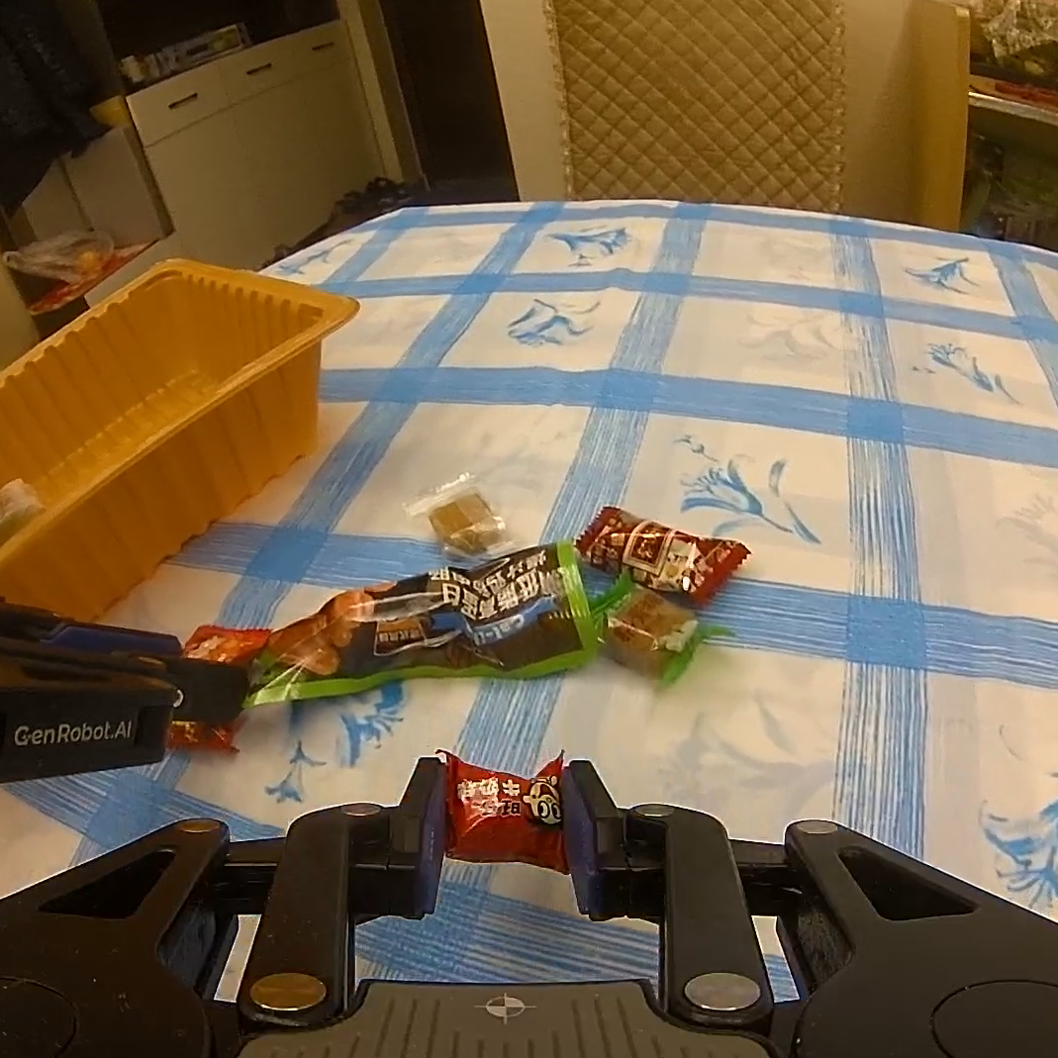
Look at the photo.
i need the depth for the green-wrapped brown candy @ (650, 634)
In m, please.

Seen from the camera, the green-wrapped brown candy @ (650, 634) lies at a depth of 0.208 m.

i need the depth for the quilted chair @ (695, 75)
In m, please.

Seen from the camera, the quilted chair @ (695, 75) lies at a depth of 0.819 m.

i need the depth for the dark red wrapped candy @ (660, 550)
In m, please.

Seen from the camera, the dark red wrapped candy @ (660, 550) lies at a depth of 0.228 m.

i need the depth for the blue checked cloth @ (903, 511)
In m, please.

Seen from the camera, the blue checked cloth @ (903, 511) lies at a depth of 0.240 m.

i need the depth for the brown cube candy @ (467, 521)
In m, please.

Seen from the camera, the brown cube candy @ (467, 521) lies at a depth of 0.259 m.

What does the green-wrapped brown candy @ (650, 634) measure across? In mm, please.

The real-world width of the green-wrapped brown candy @ (650, 634) is close to 29 mm.

